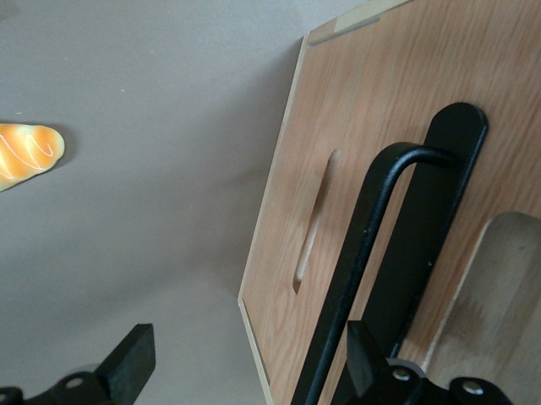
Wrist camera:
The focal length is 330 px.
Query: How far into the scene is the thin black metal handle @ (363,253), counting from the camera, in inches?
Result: 5.4 in.
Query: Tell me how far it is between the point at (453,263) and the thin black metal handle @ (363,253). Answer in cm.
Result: 3.7 cm.
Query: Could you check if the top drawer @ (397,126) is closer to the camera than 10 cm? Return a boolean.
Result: False
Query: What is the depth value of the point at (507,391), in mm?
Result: 112 mm.
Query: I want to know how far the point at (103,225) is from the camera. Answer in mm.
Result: 358 mm.
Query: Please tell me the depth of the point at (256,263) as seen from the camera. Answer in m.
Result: 0.383 m.
